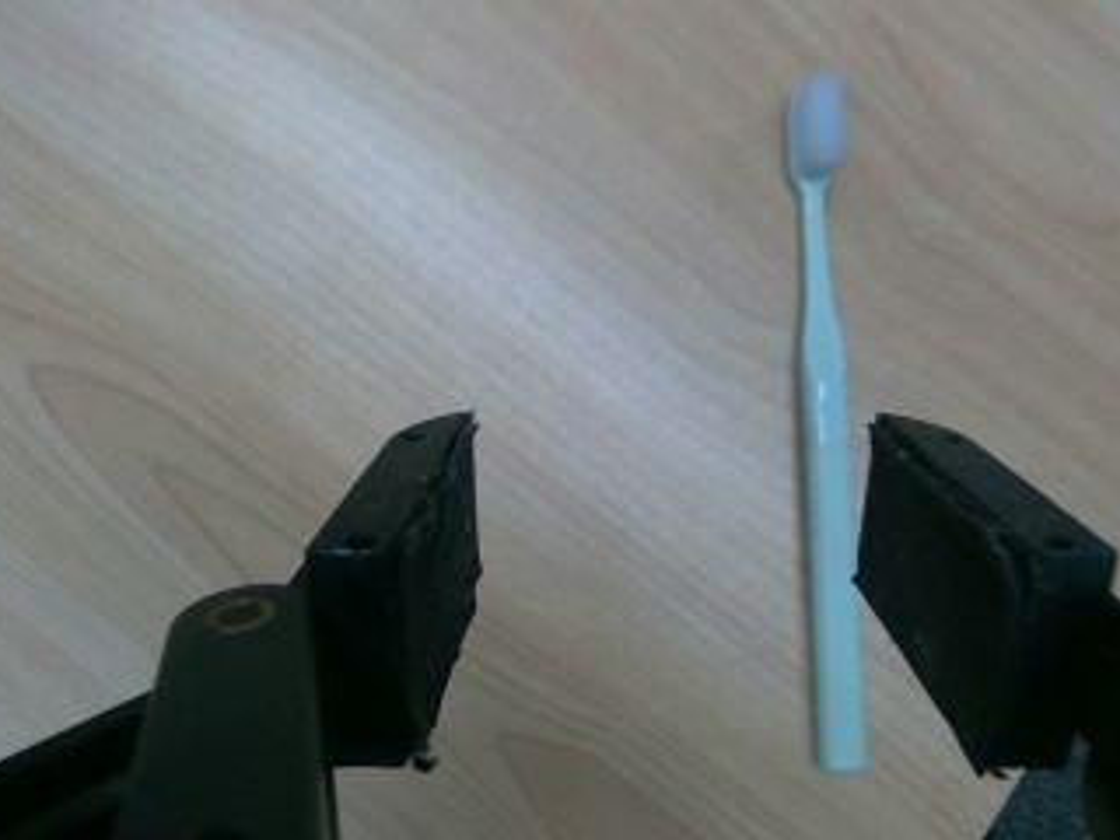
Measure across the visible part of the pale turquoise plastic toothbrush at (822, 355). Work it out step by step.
Physical size ≈ 18.4 cm
Opposite edges: (811, 79), (839, 768)
Size in the image = sqrt((839 - 811)^2 + (768 - 79)^2) = 690 px
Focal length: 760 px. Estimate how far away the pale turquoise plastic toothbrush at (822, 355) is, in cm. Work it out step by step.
Depth = focal length * physical size / size in the image = 760 * 18.4 / 690 = 20.3 cm
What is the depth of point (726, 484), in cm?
20.4
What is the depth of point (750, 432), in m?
0.207
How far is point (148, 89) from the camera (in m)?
0.199
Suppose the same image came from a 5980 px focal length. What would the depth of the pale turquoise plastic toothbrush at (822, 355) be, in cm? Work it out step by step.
Depth = focal length * physical size / size in the image = 5980 * 18.4 / 690 = 159.5 cm
